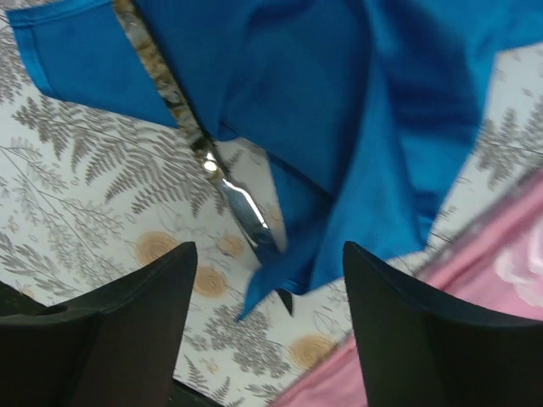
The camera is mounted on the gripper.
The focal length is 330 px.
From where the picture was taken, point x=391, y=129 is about 157 millimeters away.
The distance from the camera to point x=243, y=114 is 179 millimeters.
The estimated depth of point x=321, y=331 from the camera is 262 millimeters.
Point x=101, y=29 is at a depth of 188 millimeters.
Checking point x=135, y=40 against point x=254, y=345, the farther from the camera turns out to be point x=254, y=345.
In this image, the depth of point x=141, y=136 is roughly 219 millimeters.
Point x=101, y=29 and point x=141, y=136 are 64 millimeters apart.
